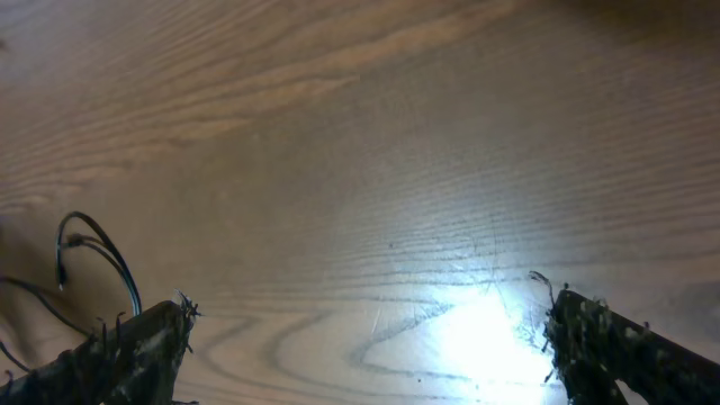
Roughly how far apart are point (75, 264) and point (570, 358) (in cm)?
56.0

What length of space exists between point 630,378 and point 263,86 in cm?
29.5

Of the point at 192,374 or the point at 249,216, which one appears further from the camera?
the point at 192,374

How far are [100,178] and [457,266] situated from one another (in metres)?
0.398

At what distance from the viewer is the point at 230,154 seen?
0.329 m

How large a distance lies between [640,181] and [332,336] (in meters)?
0.254

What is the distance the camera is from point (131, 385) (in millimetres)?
79

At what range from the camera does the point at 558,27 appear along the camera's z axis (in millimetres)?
212

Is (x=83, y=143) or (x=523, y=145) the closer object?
(x=523, y=145)

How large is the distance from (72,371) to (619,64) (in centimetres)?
26.5

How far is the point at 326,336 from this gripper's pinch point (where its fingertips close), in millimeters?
246

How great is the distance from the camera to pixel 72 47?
38.8cm

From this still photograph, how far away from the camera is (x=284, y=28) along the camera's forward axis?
0.283 m

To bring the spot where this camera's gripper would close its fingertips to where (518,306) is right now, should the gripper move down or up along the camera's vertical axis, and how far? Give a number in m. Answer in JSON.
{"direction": "down", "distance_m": 0.039}

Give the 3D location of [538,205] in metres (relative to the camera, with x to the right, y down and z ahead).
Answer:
(0.118, 0.003, 0.235)

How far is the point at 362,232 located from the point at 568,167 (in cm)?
14.9

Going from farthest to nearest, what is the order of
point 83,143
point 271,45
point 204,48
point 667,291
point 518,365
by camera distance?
point 83,143 > point 204,48 > point 271,45 > point 518,365 > point 667,291

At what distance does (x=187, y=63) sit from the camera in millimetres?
329

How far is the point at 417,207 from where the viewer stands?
10.56 inches

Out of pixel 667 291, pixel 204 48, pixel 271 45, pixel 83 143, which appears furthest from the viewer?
pixel 83 143

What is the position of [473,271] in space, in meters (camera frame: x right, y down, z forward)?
(0.083, 0.051, 0.260)

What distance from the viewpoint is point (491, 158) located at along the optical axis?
0.241 m

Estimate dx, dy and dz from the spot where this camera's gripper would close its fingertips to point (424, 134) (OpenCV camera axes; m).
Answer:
(0.048, -0.081, 0.161)

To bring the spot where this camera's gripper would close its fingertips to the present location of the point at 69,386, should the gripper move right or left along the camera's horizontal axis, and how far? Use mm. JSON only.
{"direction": "left", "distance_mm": 47}

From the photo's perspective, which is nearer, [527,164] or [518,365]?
[527,164]

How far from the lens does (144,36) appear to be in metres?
0.343

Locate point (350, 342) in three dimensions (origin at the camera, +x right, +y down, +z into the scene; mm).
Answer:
(-5, 122, 315)
